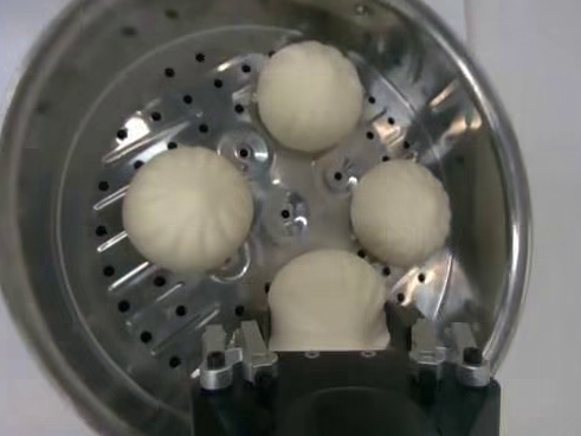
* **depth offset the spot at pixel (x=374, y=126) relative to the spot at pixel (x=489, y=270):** 0.05 m
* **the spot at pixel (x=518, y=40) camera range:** 0.48 m
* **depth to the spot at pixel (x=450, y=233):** 0.28 m
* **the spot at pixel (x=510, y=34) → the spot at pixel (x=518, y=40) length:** 0.02 m
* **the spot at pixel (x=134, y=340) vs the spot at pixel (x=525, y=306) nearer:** The spot at pixel (x=134, y=340)
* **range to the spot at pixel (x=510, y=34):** 0.50 m
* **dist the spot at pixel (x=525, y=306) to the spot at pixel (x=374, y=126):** 0.29 m
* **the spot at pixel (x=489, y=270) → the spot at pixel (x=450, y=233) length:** 0.04 m
